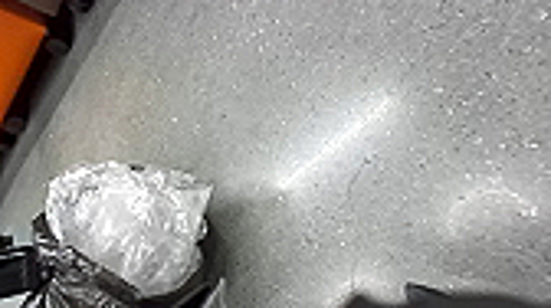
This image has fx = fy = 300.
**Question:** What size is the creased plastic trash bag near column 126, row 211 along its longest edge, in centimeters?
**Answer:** roughly 16.1 cm

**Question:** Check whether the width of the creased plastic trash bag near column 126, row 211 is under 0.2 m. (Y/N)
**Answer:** Y

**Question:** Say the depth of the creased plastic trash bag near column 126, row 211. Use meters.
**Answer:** roughly 0.318 m

